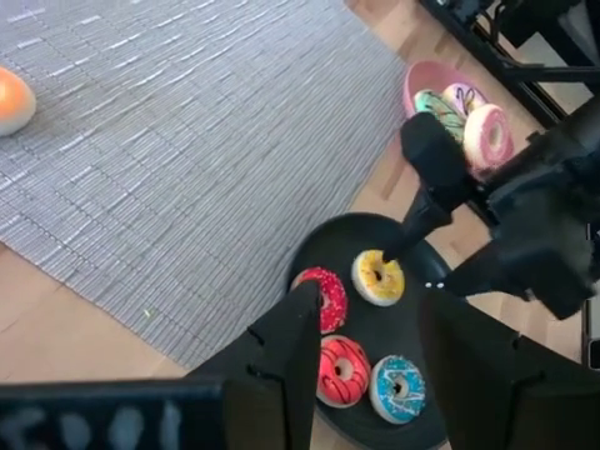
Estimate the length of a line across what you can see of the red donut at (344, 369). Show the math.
Real span ≈ 4.8 cm
Edge pixels: (340, 408), (347, 339)
Apparent span = sqrt((347 - 340)^2 + (408 - 339)^2) = 69 px
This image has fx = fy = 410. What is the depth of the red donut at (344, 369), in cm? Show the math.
Distance = focal length * real span / apparent span = 410 * 4.8 / 69 = 28.5 cm
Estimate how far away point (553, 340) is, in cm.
47.8
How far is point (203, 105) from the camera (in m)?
0.35
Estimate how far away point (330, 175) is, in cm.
39.2
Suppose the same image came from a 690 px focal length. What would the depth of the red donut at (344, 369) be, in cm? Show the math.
Distance = focal length * real span / apparent span = 690 * 4.8 / 69 = 48.0 cm
